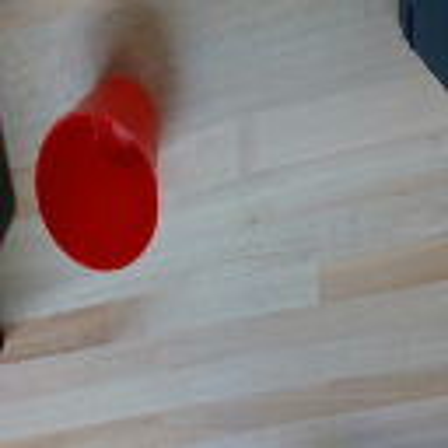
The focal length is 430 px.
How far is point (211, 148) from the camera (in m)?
0.343
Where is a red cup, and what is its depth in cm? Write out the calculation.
Pixel: (96, 190)
Edge pixels: (36, 176), (154, 171)
Size in the image = sqrt((154 - 36)^2 + (176 - 171)^2) = 118 px
Real size: about 8.6 cm
Depth = focal length * real size / size in the image = 430 * 8.6 / 118 = 31.3 cm
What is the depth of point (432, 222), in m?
0.359
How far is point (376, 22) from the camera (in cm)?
30.8
